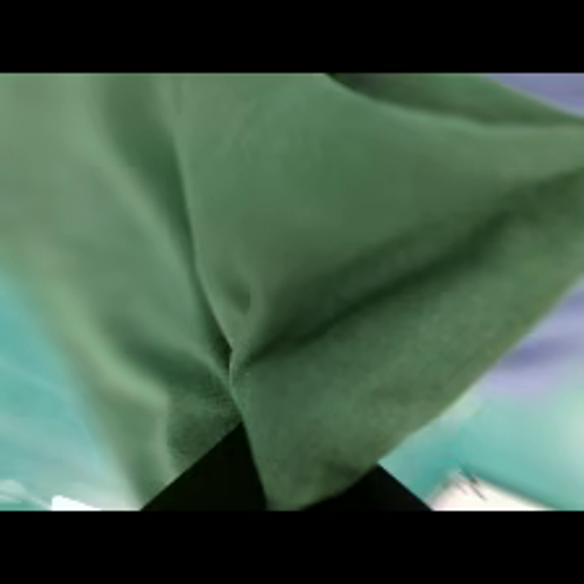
* **pixel 397,494 depth estimate:** 13.2cm
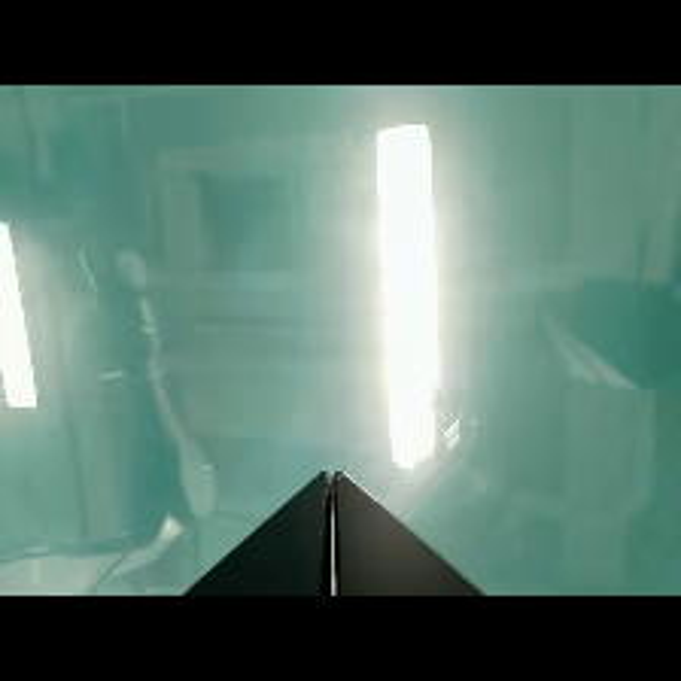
* **pixel 418,524 depth estimate:** 32.3cm
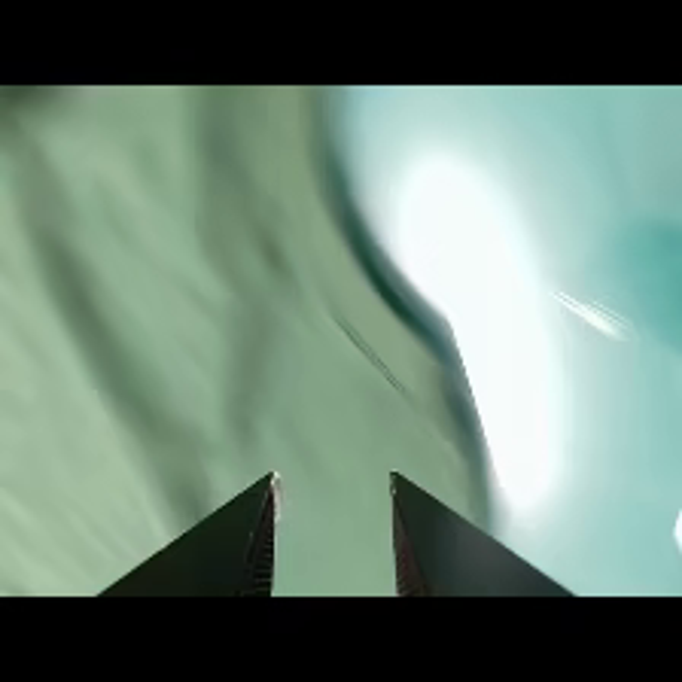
* **pixel 342,379 depth estimate:** 30.9cm
